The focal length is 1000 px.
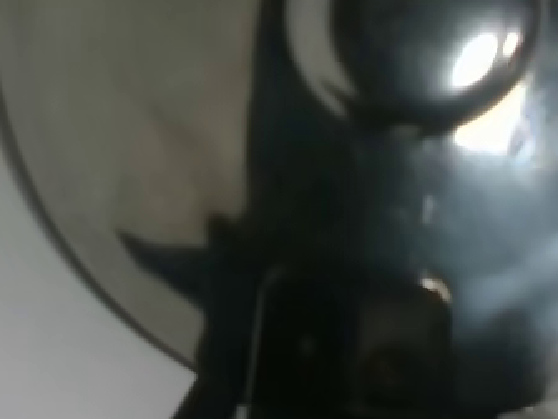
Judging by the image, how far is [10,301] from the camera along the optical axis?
291 millimetres

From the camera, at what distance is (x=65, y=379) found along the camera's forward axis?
296mm

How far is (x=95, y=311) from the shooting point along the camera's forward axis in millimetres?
283

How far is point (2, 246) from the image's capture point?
0.936 feet

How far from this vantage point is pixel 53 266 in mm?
284

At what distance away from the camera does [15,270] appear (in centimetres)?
28.8

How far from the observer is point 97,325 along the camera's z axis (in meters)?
0.285
